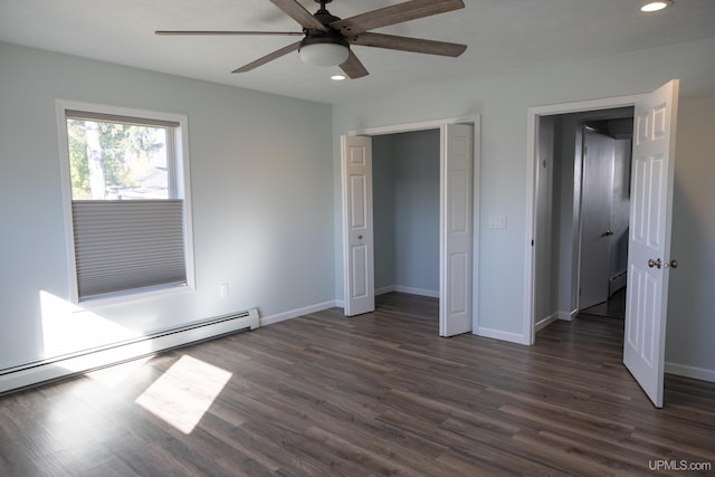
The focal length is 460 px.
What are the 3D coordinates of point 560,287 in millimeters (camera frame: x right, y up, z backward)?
(2256, -547, -5156)

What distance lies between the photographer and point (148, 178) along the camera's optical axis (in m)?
4.18

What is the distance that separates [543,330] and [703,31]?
288 cm

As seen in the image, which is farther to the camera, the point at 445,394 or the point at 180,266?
the point at 180,266

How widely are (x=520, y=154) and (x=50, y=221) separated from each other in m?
3.94

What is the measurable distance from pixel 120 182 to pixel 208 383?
1878 millimetres

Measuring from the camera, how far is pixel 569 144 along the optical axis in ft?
16.5

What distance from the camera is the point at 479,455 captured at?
2520 millimetres

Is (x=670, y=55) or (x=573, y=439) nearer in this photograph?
(x=573, y=439)

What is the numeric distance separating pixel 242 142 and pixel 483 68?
2440 mm

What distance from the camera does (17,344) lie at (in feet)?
11.2

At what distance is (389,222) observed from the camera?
672 cm

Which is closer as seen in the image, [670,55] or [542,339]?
[670,55]

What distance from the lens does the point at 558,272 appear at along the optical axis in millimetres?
5133

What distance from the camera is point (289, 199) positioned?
17.3ft

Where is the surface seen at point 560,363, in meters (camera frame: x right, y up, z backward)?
(1.68, -1.03, -3.83)

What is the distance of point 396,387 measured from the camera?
3.42 meters

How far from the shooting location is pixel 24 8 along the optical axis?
266 cm

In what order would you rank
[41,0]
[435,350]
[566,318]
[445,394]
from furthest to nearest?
[566,318] → [435,350] → [445,394] → [41,0]

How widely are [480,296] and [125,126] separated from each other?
3627 millimetres

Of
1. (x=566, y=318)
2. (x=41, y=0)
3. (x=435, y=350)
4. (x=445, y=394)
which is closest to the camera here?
(x=41, y=0)

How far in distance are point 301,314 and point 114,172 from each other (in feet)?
8.28

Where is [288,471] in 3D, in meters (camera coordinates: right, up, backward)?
(-0.35, -1.21, -2.39)
